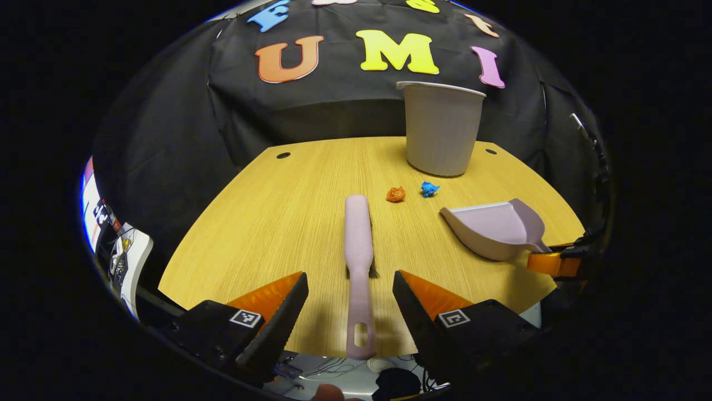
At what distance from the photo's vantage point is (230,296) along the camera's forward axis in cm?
17.1

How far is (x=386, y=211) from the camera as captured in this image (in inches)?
11.75

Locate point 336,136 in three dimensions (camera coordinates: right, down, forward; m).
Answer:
(-0.068, -0.292, 0.629)

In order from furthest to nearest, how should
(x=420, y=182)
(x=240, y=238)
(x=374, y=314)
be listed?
(x=420, y=182)
(x=240, y=238)
(x=374, y=314)

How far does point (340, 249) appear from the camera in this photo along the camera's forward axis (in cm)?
24.0

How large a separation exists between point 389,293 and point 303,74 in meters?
0.791

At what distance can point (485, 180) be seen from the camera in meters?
0.358

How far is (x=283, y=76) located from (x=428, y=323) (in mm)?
835

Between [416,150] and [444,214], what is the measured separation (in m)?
0.189

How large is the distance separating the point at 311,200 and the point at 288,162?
0.761ft

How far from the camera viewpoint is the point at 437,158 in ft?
1.139

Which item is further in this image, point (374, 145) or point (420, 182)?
point (374, 145)

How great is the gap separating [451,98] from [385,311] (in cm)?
39.2

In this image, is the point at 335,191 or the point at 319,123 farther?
the point at 319,123

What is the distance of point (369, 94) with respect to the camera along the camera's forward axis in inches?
21.60

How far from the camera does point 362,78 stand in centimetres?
51.7

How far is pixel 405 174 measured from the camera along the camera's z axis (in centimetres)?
39.1

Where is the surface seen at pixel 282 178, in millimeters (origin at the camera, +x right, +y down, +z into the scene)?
(-178, -73, 412)

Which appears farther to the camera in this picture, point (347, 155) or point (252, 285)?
point (347, 155)

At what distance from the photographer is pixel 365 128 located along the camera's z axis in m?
0.614

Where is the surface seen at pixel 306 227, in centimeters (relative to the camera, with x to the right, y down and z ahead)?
(-7.8, 4.2, 27.9)

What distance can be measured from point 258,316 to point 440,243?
0.798ft

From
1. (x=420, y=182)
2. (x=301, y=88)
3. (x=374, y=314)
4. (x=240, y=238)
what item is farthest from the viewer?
(x=301, y=88)
